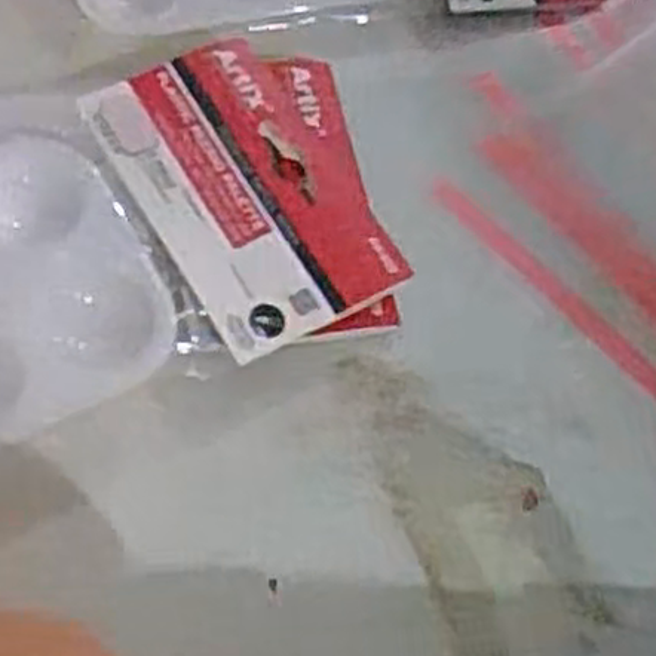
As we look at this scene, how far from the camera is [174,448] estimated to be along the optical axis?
310mm

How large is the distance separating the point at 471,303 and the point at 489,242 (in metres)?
0.024

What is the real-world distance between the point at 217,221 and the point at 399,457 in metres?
0.087

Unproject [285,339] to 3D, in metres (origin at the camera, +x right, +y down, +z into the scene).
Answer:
(-0.012, 0.003, 0.327)

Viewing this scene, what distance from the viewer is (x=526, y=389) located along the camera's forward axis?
1.129 ft

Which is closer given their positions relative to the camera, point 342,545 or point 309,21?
point 342,545

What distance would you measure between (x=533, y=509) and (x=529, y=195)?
10.9 centimetres

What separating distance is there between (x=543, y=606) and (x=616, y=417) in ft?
0.209

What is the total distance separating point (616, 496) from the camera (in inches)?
13.16

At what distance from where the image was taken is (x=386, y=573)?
314 mm

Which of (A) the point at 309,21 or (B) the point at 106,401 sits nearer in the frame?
(B) the point at 106,401

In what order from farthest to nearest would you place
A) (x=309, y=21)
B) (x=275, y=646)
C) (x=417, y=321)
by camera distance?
1. (x=309, y=21)
2. (x=417, y=321)
3. (x=275, y=646)

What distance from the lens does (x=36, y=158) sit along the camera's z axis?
33.0 centimetres

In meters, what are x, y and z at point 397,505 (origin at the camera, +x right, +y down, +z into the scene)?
(0.019, 0.049, 0.323)

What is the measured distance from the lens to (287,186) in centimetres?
34.7

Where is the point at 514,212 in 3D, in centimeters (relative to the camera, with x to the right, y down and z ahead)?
(6.1, -3.8, 37.5)

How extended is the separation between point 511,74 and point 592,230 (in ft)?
0.204

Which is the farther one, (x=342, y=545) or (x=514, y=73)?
(x=514, y=73)

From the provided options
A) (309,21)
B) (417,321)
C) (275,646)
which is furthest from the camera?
(309,21)

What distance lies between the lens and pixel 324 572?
0.312 m

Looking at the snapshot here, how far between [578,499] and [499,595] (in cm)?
3.8

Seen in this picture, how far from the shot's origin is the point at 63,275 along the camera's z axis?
0.312 m

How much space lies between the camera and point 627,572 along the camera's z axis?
0.323 m
